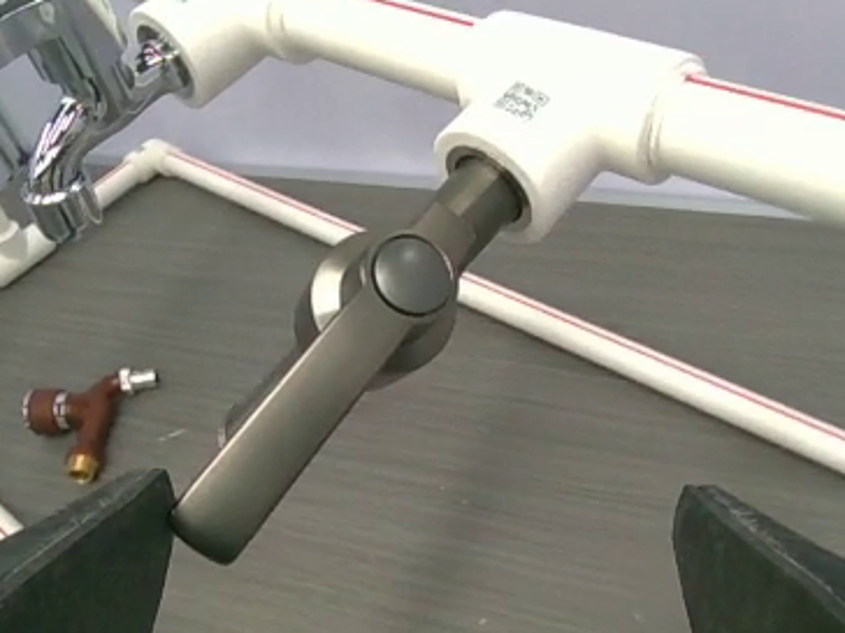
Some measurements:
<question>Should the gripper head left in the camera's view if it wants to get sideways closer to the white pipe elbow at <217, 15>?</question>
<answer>yes</answer>
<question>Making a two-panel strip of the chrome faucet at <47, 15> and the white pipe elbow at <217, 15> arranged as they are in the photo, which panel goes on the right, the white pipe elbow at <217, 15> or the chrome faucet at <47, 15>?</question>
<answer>the white pipe elbow</answer>
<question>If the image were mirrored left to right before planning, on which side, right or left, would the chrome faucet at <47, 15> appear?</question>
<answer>right</answer>
